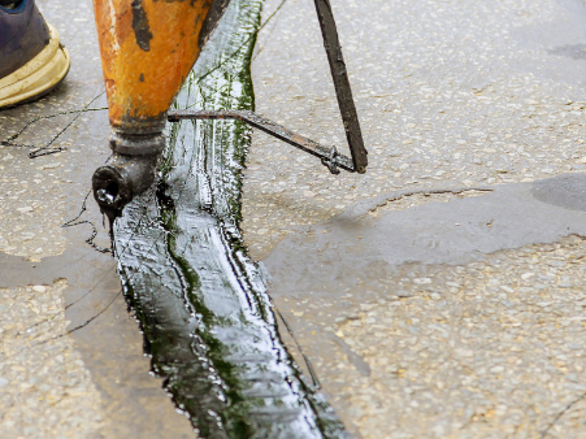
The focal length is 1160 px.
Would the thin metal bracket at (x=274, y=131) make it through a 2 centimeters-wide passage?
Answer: yep
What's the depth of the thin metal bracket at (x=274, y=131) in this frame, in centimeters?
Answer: Somewhere near 92.7 centimeters.
